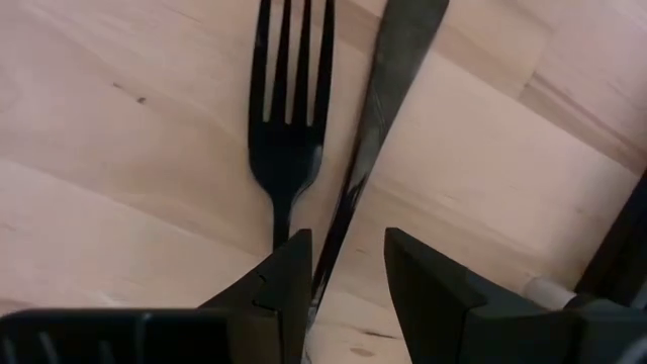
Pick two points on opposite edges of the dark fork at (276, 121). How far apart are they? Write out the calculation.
True span ≈ 2.5 cm
Edges: (249, 119), (325, 126)
Span in pixels = √((325 − 249)² + (126 − 119)²) = 76 px
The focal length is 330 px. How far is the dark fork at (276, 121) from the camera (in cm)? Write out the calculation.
Distance from the camera = focal length × true span ÷ span in pixels = 330 × 2.5 ÷ 76 = 10.9 cm
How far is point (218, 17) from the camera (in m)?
0.101
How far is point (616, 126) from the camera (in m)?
0.124
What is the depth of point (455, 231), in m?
0.122
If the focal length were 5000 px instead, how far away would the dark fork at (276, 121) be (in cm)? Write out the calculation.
Distance from the camera = focal length × true span ÷ span in pixels = 5000 × 2.5 ÷ 76 = 164.5 cm
